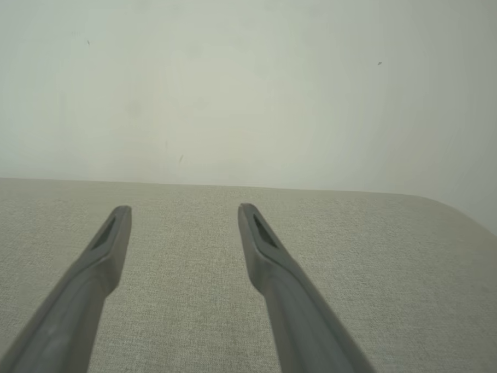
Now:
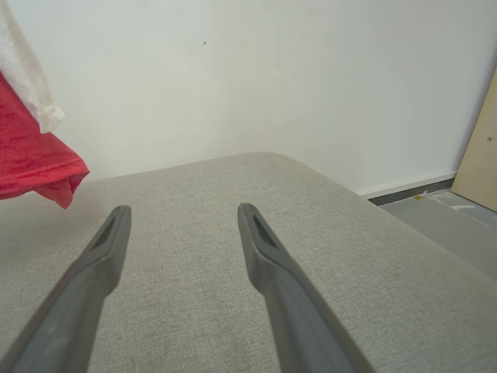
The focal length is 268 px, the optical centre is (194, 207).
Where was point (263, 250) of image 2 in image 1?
on the gripper
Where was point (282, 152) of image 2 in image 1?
[439, 199]
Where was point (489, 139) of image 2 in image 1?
out of view
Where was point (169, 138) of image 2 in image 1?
[310, 159]
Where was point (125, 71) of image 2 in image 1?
[285, 84]
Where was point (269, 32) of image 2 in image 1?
[463, 61]
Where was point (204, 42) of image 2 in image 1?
[381, 64]
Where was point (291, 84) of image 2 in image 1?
[474, 124]
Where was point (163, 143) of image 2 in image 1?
[302, 162]
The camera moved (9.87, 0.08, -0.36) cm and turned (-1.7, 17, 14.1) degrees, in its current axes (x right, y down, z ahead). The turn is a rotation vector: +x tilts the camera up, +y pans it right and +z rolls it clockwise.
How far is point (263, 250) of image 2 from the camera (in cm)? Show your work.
Match in image 1: it moves with the camera, so can't triangulate
Depth ≈ 8.7 cm
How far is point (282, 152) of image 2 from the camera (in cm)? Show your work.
Match in image 1: (439, 199)
Lens distortion: too large to triangulate
Depth ≈ 70.6 cm
